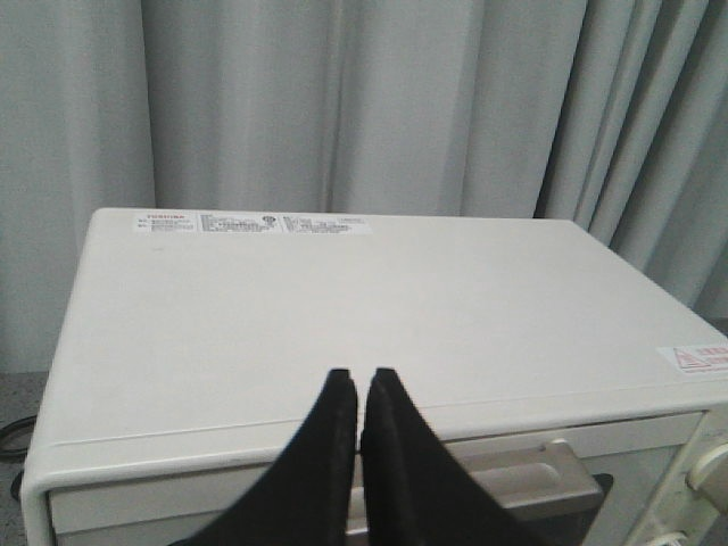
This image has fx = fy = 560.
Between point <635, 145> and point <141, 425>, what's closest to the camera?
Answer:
Point <141, 425>
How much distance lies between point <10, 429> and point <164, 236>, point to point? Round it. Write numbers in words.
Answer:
Nine inches
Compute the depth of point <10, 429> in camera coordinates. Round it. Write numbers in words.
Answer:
Seventeen inches
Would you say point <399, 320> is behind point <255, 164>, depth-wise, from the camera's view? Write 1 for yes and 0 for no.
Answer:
0
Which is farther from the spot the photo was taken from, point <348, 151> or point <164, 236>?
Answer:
Point <348, 151>
